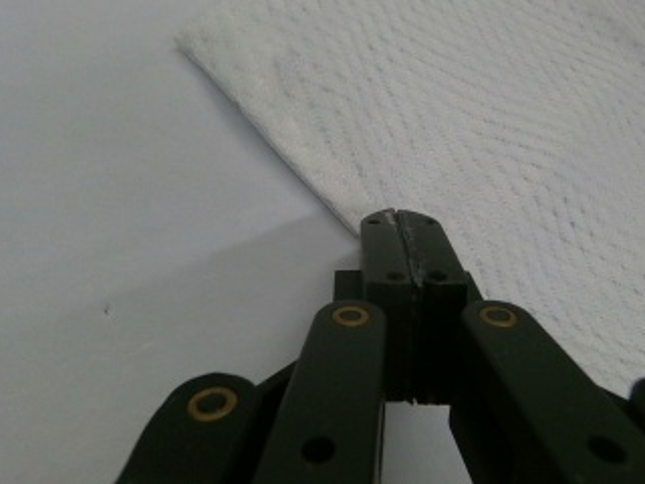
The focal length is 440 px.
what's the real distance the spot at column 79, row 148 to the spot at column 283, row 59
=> Going straight from the spot at column 79, row 148 to the spot at column 283, row 59 covers 60 mm.
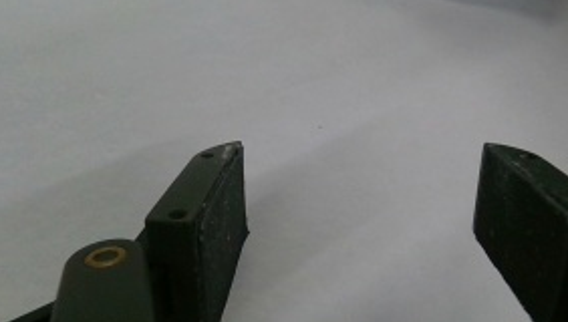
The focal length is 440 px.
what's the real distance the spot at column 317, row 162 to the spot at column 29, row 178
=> Going straight from the spot at column 317, row 162 to the spot at column 29, row 178 covers 81 mm.
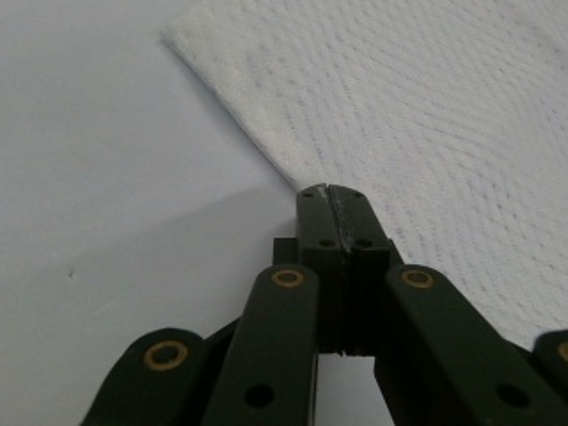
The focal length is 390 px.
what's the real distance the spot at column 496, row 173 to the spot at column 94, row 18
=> Going straight from the spot at column 496, row 173 to the spot at column 94, row 18 covers 144 mm.
